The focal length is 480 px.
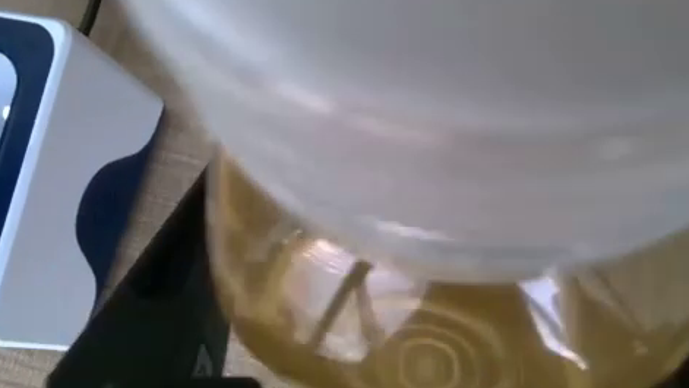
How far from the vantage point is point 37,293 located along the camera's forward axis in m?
0.17

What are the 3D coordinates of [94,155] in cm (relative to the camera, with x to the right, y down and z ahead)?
(-9.7, -1.5, 18.8)

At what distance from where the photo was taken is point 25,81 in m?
0.17

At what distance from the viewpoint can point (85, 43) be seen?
18.0 centimetres

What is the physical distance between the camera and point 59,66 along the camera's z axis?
0.17 m

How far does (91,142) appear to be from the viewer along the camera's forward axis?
18.6 centimetres

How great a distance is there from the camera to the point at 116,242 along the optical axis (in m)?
0.21

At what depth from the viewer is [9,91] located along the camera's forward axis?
6.62 inches

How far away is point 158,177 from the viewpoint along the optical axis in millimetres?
221

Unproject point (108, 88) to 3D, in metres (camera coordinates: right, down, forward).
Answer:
(-0.094, -0.042, 0.191)

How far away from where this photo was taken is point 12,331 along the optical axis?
6.41 inches

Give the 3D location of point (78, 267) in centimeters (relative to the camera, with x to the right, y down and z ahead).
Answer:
(-10.2, 2.8, 18.7)

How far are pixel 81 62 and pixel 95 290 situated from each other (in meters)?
0.09
